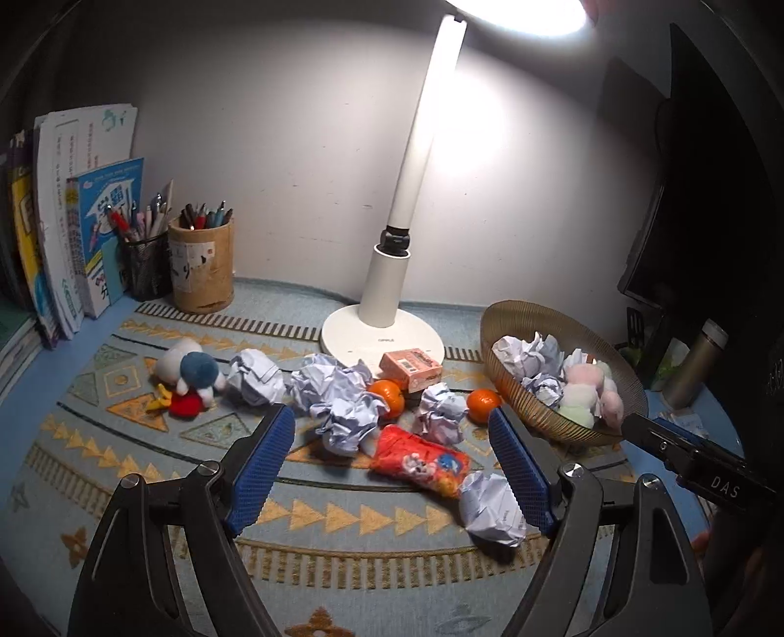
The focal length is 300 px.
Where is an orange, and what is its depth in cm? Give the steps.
Location: (483, 401)
Endpoints: (470, 418), (491, 390)
Span in pixels = sqrt((491 - 470)^2 + (418 - 390)^2) = 35 px
True span ≈ 3.7 cm
Distance from the camera = focal length * true span / span in pixels = 300 * 3.7 / 35 = 31.7 cm
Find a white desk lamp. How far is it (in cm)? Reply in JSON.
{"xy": [371, 328], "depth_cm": 38.9}
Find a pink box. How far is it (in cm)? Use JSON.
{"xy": [409, 368], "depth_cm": 29.3}
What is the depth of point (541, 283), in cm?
46.4
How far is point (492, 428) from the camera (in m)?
0.110
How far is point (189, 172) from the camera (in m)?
0.330
